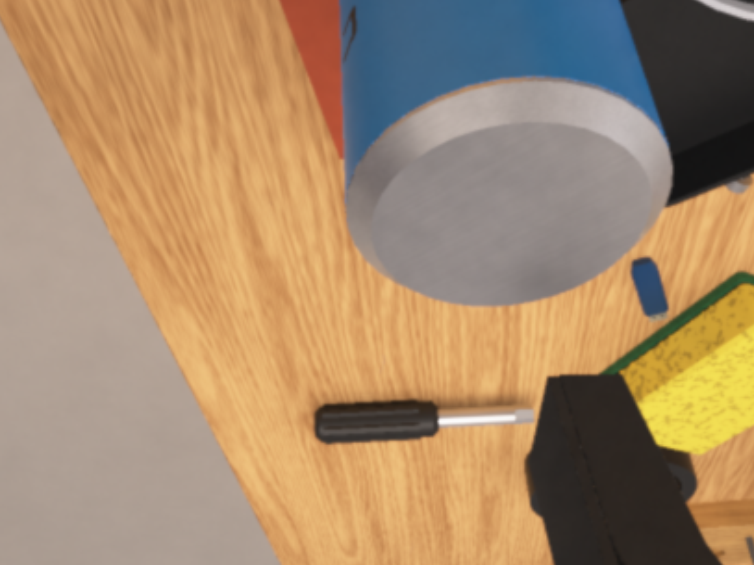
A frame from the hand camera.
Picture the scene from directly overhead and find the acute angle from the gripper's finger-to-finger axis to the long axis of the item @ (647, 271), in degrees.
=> Approximately 64°
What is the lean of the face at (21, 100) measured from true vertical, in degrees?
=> Approximately 90°
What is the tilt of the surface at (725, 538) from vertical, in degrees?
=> Approximately 90°
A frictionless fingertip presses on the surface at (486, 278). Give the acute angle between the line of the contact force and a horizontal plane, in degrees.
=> Approximately 90°
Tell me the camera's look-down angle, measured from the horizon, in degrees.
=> Approximately 37°
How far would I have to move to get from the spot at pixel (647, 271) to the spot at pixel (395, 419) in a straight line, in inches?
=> Approximately 5.8 inches
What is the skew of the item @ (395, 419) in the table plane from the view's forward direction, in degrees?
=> Approximately 89°
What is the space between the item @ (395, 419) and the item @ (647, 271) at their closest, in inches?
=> Approximately 3.1 inches
